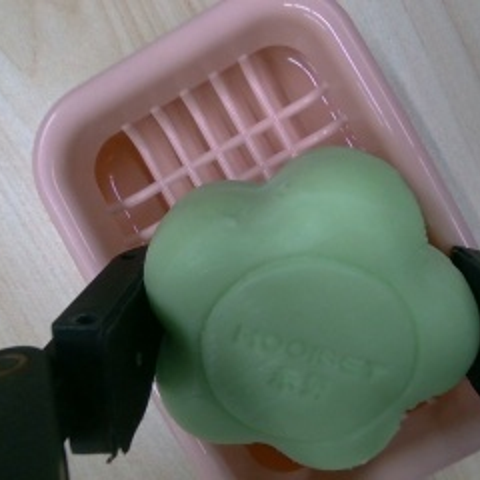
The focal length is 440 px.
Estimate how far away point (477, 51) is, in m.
0.126
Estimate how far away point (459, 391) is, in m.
0.108
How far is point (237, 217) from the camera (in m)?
0.069
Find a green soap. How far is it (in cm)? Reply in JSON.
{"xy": [315, 305], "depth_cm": 6.7}
